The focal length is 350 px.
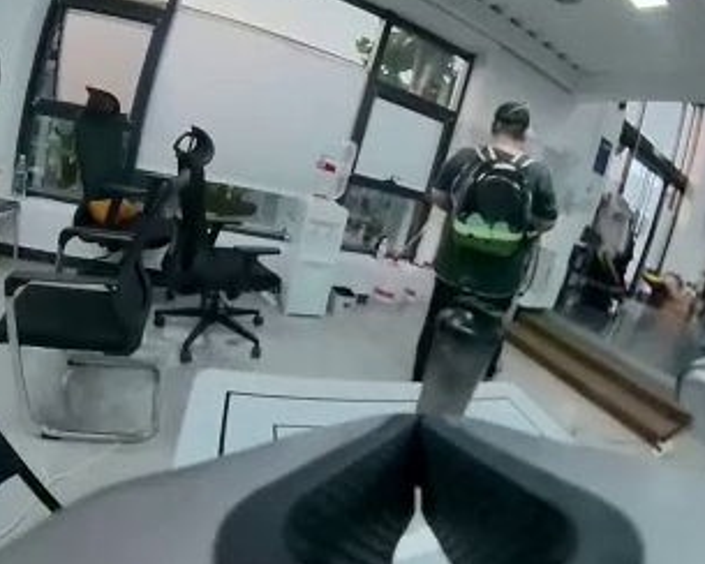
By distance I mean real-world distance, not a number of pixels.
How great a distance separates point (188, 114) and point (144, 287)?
5.545 ft

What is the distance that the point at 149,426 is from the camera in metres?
1.315

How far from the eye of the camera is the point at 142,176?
247.6cm

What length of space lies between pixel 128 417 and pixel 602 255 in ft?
13.891

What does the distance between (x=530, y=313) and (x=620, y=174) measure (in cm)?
280.5

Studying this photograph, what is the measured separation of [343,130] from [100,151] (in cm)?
182.4

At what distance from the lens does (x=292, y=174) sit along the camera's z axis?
9.350 feet

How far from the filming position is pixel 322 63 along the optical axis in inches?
100.22

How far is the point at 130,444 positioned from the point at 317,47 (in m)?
2.866

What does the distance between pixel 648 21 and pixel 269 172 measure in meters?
3.236

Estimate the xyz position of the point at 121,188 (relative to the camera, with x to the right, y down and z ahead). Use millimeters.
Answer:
(-1227, -458, 1667)

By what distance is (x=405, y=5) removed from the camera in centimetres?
237.1

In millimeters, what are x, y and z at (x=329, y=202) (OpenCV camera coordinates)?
(-164, -541, 2347)

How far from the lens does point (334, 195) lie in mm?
2397

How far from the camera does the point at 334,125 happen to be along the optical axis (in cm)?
277.3

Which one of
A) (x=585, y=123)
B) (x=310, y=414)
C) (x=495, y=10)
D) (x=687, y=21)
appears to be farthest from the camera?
(x=585, y=123)

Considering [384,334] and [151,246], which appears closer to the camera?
[151,246]

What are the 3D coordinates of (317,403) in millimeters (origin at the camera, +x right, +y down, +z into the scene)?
(-53, 180, 515)

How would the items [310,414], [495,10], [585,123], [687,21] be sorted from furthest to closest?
1. [585,123]
2. [495,10]
3. [687,21]
4. [310,414]

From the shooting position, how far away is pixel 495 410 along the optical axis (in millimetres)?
579

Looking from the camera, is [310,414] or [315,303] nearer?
[310,414]

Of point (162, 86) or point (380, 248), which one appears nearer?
point (162, 86)

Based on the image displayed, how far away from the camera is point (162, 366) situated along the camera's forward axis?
168.1 centimetres
